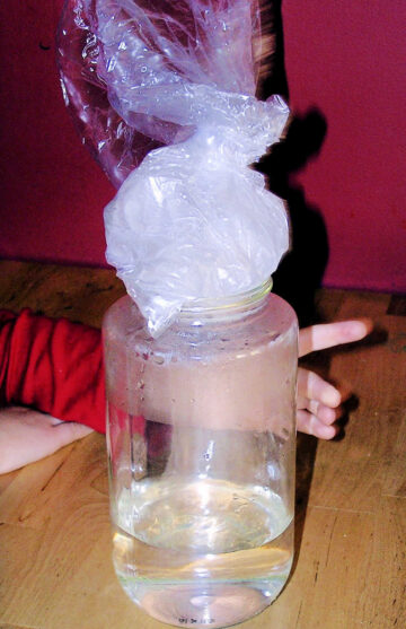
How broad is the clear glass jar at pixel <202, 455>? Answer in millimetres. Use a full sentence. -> The real-world width of the clear glass jar at pixel <202, 455> is close to 102 mm.
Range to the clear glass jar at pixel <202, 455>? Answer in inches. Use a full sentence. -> The distance between the lens and the clear glass jar at pixel <202, 455> is 34.4 in.
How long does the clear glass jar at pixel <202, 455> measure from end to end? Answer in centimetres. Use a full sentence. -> In real life, the clear glass jar at pixel <202, 455> is about 18.0 cm long.
